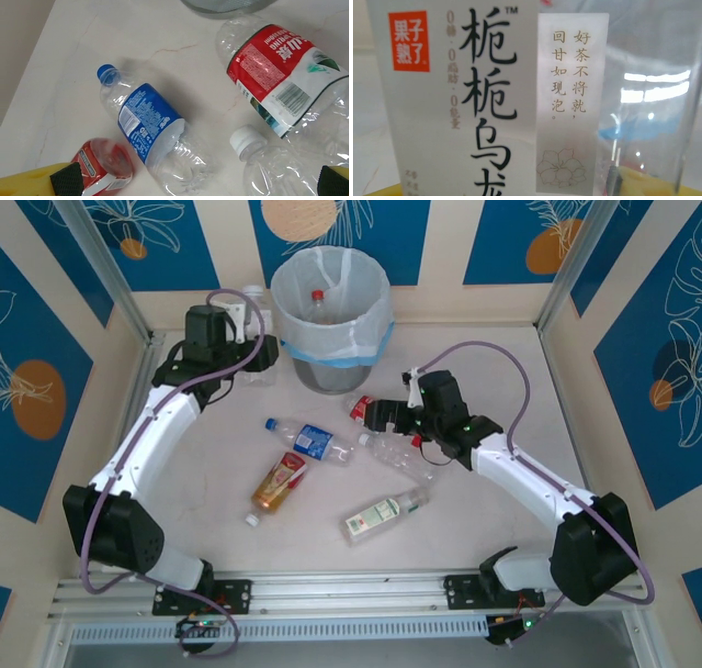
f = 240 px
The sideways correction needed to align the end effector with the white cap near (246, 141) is 4.4 cm right.
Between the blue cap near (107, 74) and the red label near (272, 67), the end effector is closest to the red label.
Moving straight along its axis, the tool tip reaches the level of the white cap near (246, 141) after 11.4 cm.
